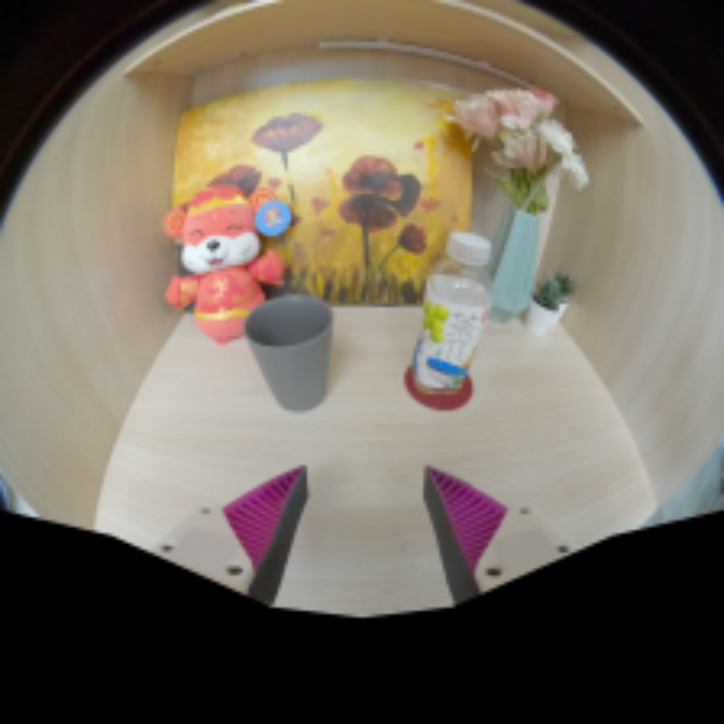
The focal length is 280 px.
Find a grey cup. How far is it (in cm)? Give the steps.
Position in the image: (289, 337)
Edge pixels: (289, 295), (289, 408)
Apparent span = 408 − 295 = 113 px
Physical span ≈ 12.1 cm
Depth = focal length × physical span / apparent span = 280 × 12.1 / 113 = 30.0 cm
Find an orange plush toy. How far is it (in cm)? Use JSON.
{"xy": [218, 231], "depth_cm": 29.6}
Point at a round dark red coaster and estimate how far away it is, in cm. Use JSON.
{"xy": [447, 402], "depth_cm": 32.4}
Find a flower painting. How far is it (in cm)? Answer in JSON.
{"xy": [376, 179], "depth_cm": 35.9}
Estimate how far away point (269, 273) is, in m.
0.365
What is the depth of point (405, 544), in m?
0.205
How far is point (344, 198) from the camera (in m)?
0.372
